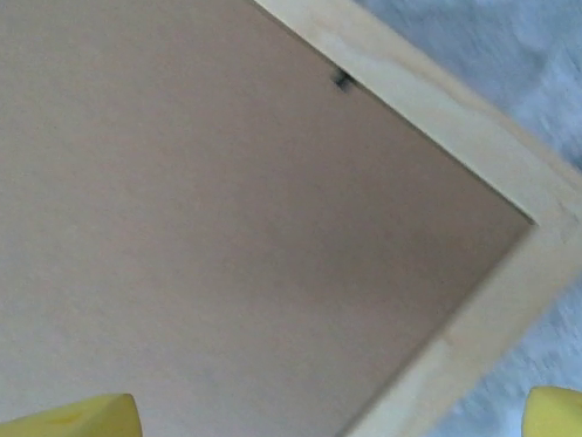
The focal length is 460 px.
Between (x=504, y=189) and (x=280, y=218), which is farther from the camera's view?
(x=280, y=218)

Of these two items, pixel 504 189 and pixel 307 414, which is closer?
pixel 504 189

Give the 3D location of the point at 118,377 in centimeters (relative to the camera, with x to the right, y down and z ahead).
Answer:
(-6.1, 5.7, 16.5)

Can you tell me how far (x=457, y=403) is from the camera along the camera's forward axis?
0.130 m

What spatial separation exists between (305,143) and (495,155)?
2.20 inches

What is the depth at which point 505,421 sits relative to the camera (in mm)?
126

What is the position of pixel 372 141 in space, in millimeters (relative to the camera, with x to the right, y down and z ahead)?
(24, -23, 135)

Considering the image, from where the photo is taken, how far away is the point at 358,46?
0.136 m

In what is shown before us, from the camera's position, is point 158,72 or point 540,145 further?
point 158,72

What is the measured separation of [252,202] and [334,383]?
63 millimetres

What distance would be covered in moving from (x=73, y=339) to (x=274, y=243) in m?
0.086

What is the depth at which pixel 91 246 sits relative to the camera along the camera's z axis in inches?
6.55

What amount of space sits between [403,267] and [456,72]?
58mm

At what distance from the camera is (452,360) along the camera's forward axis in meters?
0.130

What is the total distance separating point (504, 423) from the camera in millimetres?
126

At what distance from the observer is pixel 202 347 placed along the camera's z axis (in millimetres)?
155

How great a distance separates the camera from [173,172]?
15.6cm

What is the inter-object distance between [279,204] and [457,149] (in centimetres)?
5.6

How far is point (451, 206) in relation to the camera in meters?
0.129

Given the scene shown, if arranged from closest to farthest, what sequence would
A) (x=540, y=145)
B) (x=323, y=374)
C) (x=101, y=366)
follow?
(x=540, y=145) < (x=323, y=374) < (x=101, y=366)

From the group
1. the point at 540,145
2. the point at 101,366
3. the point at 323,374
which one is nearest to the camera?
the point at 540,145

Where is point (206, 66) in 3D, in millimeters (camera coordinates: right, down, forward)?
(-27, -49, 151)
